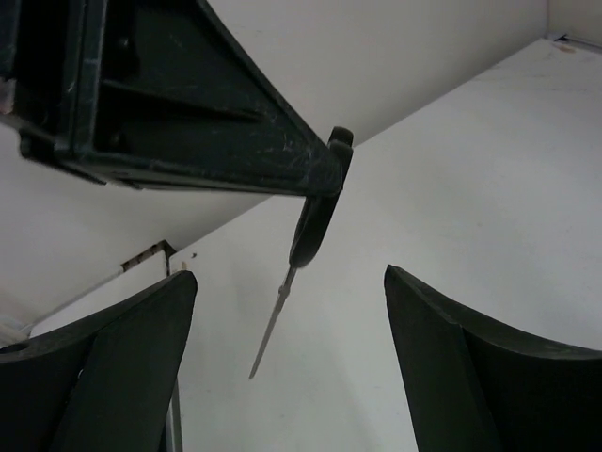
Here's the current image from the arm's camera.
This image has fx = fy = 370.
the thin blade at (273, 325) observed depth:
433 millimeters
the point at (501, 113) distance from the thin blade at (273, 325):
419 millimeters
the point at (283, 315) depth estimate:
443 millimeters
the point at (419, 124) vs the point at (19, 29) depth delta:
472 millimeters
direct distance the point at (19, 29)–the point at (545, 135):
520 millimeters
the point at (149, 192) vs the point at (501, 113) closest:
the point at (501, 113)
